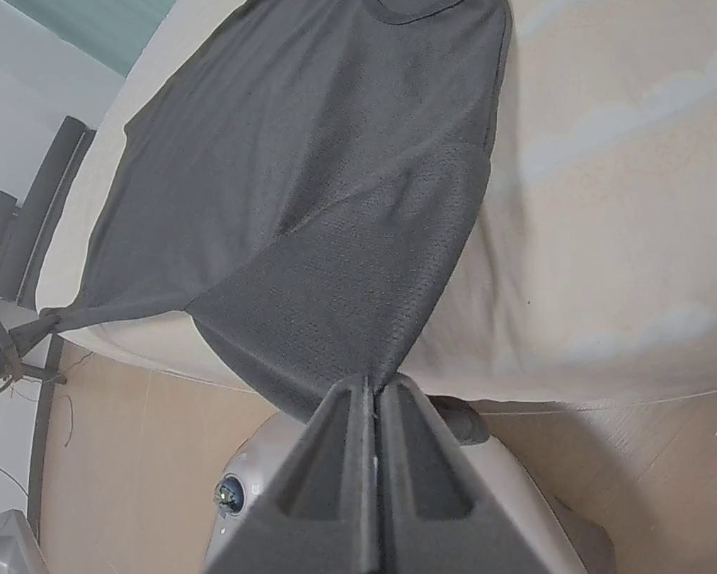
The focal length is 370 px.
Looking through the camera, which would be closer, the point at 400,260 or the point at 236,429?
the point at 400,260

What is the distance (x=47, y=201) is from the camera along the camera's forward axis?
5.839 ft

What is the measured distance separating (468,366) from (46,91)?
9.251ft

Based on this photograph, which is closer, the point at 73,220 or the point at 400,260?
the point at 400,260

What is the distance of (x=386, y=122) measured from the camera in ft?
0.56

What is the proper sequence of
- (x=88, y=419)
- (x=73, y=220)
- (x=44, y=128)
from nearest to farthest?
1. (x=73, y=220)
2. (x=88, y=419)
3. (x=44, y=128)

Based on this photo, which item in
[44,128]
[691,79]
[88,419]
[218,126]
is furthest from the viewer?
[44,128]

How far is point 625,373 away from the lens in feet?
0.40

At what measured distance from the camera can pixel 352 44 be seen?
0.686 feet

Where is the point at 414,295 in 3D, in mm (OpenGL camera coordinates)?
(17, -3, -114)

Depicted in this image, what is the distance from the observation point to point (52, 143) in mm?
1783

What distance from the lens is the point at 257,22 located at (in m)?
0.34

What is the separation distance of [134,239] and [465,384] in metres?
0.35

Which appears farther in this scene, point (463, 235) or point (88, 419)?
point (88, 419)

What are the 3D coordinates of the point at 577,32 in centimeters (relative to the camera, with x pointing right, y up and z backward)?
(9.9, 10.5, -11.9)

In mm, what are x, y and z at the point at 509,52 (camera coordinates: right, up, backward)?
(73, 108, -141)

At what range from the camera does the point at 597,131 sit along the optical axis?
111 millimetres

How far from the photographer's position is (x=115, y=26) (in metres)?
1.62

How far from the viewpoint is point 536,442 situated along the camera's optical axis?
48.3 centimetres

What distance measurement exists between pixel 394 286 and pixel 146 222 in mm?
330

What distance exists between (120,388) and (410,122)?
1.60 metres

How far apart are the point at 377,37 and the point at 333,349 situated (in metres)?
0.19

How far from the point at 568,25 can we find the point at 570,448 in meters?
0.51
